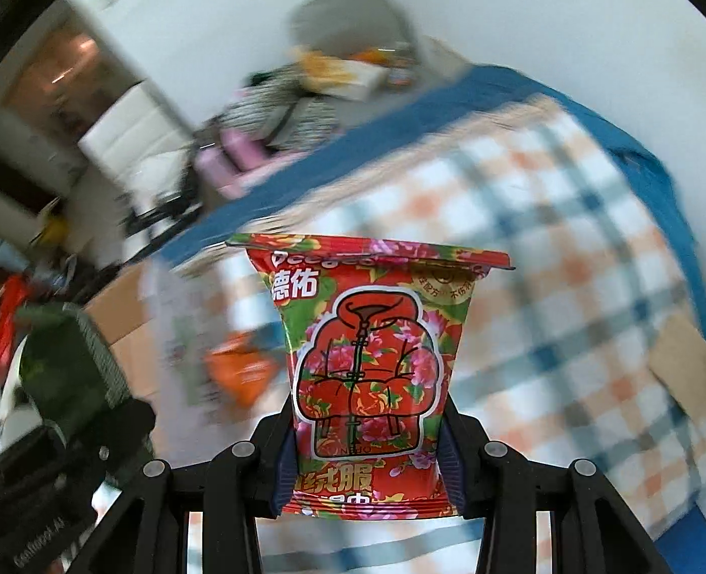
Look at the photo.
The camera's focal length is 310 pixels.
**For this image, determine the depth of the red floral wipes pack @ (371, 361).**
It's roughly 9.0 cm from the lens.

